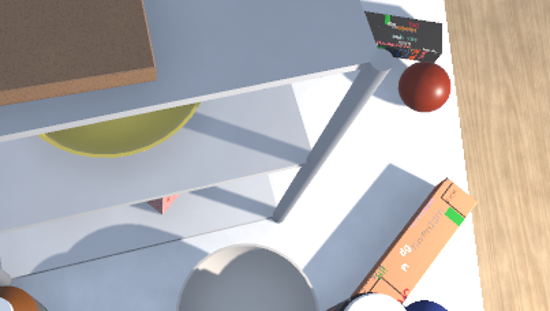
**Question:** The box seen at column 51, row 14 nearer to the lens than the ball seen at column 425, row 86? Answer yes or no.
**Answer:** Yes.

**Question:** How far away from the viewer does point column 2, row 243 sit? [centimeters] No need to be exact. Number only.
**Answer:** 83

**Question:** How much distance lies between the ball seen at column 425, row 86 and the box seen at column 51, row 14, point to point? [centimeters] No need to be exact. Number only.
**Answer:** 58

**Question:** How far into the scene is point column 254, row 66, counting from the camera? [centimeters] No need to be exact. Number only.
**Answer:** 46

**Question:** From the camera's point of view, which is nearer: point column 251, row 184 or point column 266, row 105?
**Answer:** point column 266, row 105

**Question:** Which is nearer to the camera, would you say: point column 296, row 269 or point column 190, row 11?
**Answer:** point column 190, row 11

